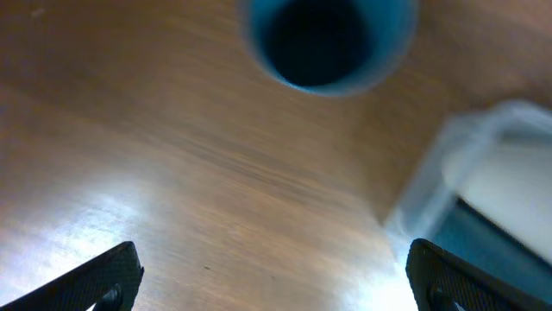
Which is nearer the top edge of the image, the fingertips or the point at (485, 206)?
The point at (485, 206) is closer to the top edge than the fingertips.
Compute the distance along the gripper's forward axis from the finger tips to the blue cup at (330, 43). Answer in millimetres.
Something like 265 mm.
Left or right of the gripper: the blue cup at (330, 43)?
The answer is right.
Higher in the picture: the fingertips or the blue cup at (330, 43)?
The blue cup at (330, 43) is higher in the picture.
